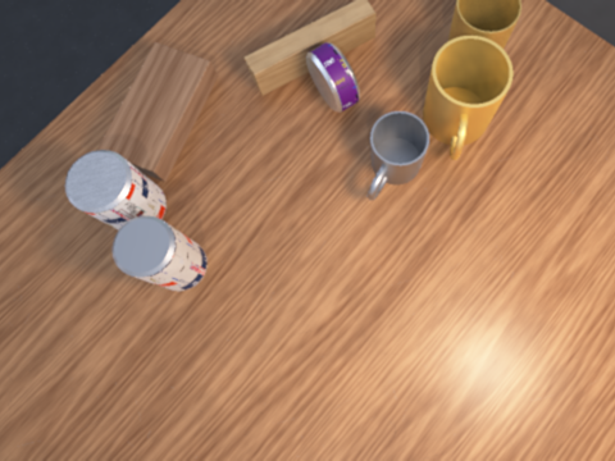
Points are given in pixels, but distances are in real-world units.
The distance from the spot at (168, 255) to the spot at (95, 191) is 118 mm.
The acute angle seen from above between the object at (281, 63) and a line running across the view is 29°.
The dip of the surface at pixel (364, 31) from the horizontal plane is 90°.
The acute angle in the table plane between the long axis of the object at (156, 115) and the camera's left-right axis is 68°.
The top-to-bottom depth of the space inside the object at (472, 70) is 109 mm.
